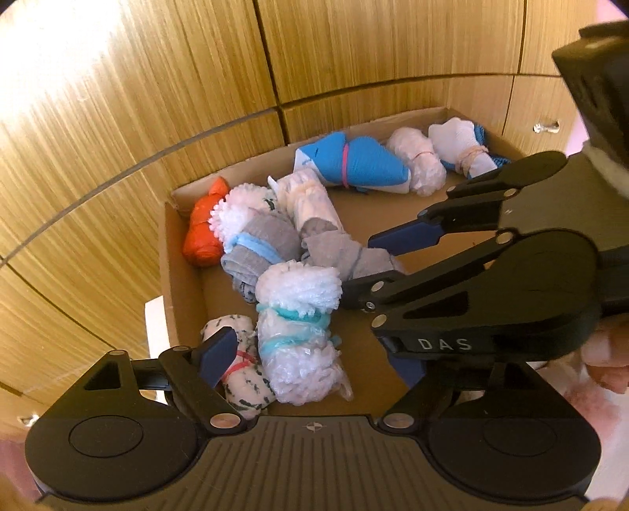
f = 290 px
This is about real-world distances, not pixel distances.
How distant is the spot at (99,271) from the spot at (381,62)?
approximately 384 millimetres

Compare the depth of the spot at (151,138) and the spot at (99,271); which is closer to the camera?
the spot at (151,138)

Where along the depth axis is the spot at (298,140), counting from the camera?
approximately 267 millimetres

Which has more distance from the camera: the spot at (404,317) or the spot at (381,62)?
the spot at (381,62)

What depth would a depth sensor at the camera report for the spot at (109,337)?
approximately 374 millimetres

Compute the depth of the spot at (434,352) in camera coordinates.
approximately 89 millimetres

